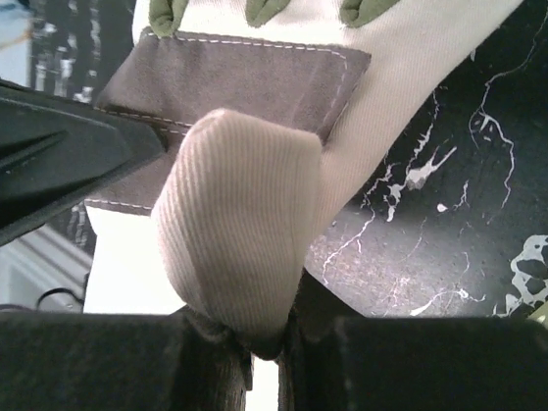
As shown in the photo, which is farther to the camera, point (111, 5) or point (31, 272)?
point (31, 272)

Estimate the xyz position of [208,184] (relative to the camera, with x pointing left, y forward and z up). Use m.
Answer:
(0.013, 0.075, 0.004)

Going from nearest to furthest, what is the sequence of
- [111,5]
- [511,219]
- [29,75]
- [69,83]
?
[511,219] → [111,5] → [69,83] → [29,75]

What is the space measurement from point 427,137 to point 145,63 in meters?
0.177

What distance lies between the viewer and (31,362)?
31 mm

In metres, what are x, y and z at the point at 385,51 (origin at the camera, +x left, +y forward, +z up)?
(-0.040, 0.135, 0.055)

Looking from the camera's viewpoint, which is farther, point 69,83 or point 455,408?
point 69,83

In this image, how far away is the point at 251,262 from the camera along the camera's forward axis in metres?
0.079

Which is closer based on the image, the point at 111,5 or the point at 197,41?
the point at 197,41

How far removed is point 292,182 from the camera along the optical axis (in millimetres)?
85

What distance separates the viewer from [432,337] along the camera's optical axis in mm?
33

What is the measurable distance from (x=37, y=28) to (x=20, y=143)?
38.0 centimetres

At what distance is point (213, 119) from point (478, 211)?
21.1cm

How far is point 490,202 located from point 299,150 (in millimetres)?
193

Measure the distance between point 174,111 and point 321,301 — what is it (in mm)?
94

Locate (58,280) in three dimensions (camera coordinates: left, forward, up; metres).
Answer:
(0.274, 0.488, -0.095)

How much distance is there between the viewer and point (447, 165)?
0.787 ft

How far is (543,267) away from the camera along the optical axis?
0.731ft

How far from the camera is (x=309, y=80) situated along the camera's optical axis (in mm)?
127

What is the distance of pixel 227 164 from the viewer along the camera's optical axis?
7.7cm

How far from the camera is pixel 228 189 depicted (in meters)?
0.077

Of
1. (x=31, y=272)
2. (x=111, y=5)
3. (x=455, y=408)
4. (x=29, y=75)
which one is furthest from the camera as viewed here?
(x=31, y=272)

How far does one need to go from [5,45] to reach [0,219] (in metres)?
0.463
